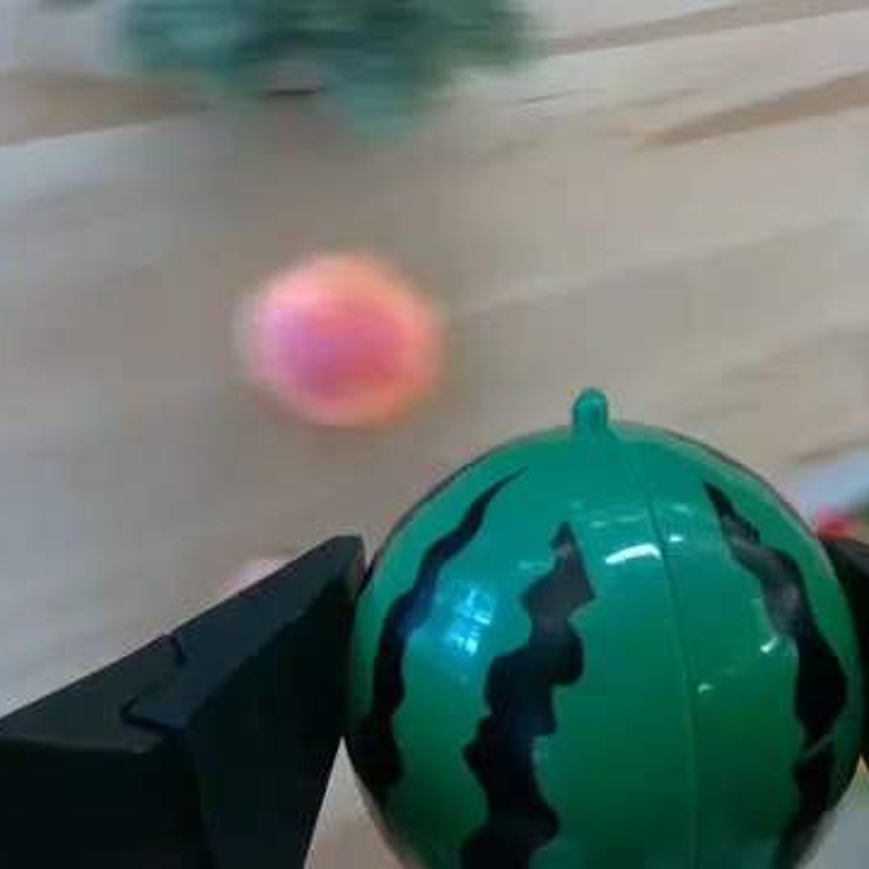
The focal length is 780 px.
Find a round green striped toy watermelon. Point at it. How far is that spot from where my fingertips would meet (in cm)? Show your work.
Where the fingertips would meet: pixel (607, 579), depth ≈ 11.0 cm
Round green striped toy watermelon: pixel (607, 684), depth ≈ 7.3 cm
Forward = object depth − fingertip depth = 7.3 − 11.0 = -3.7 cm
Right of the fingertips ≈ -0.3 cm
Down from the fingertips ≈ 0.3 cm
Distance = √(forward² + right² + down²) = √((-3.7)² + (-0.3)² + 0.3²) = 3.7 cm
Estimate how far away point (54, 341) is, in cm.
23.6
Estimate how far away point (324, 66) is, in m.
0.270
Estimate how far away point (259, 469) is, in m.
0.251
